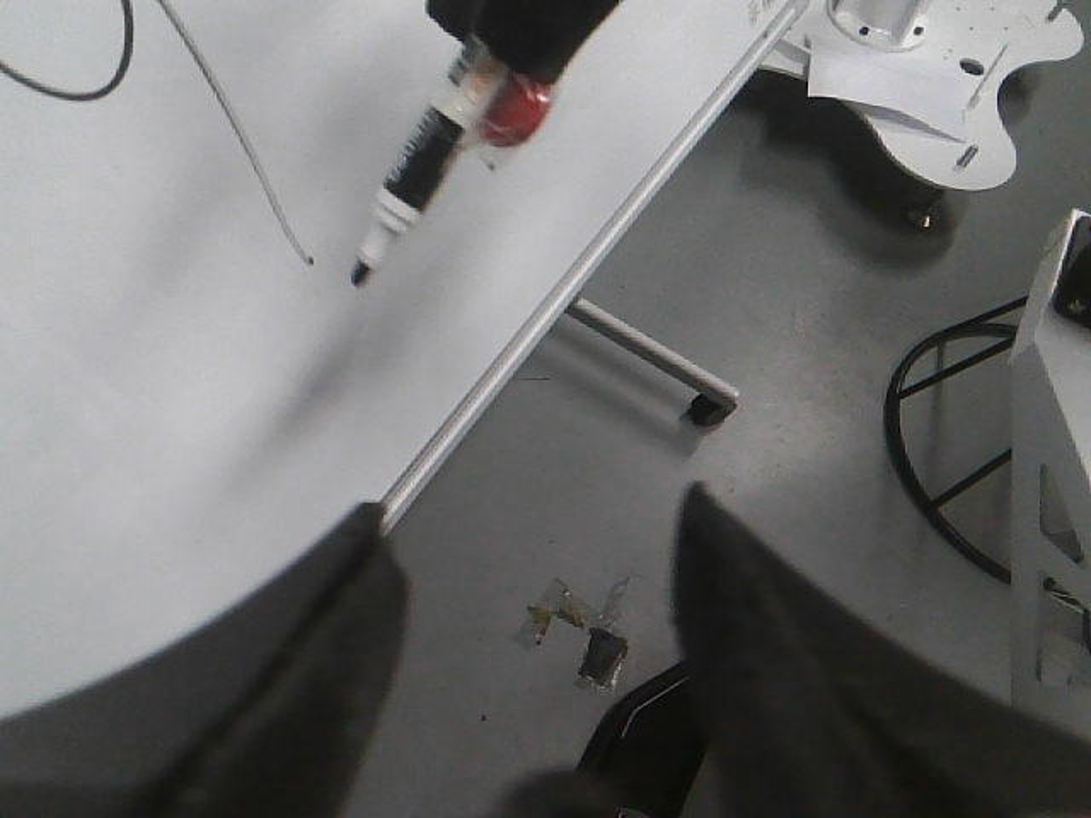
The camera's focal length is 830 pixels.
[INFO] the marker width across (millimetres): 14
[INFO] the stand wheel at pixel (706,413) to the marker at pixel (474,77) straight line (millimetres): 1073
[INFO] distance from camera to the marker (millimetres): 247
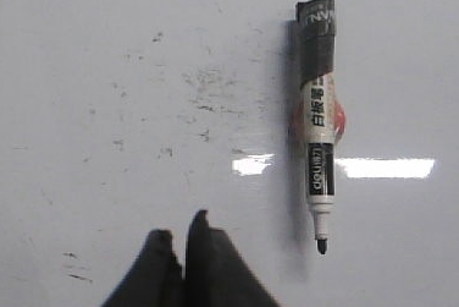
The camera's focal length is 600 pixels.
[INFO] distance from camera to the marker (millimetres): 328
